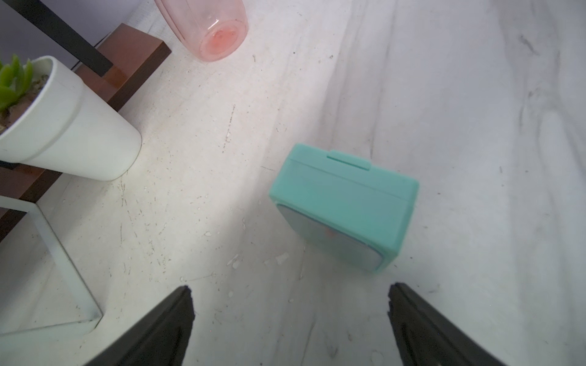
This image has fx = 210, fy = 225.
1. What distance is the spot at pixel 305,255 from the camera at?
14.3 centimetres.
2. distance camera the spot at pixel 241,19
24.3 centimetres.
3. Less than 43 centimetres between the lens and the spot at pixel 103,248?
Yes.
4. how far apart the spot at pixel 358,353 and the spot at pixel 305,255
5.7 centimetres.
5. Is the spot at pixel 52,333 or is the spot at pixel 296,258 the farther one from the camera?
The spot at pixel 52,333.
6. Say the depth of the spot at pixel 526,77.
14.5 centimetres.
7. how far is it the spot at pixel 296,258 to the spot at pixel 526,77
20.2 centimetres.
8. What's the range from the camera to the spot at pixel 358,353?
11.6 centimetres.
